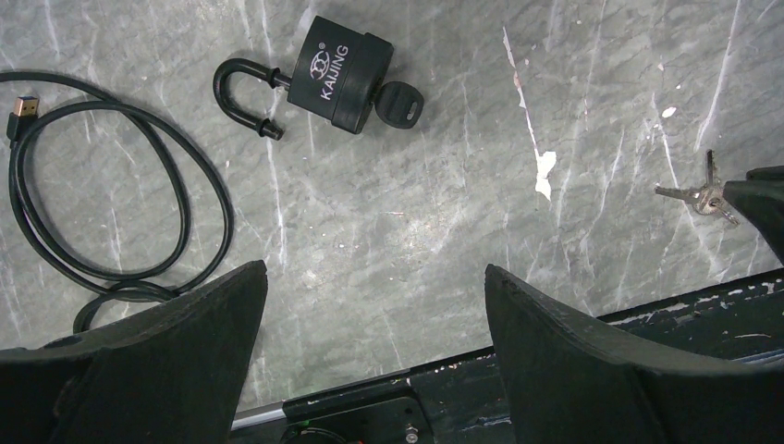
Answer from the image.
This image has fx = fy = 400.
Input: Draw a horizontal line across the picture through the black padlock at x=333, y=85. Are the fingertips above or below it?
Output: Below
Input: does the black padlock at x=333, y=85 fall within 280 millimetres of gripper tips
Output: Yes
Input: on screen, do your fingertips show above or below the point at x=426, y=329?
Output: Above
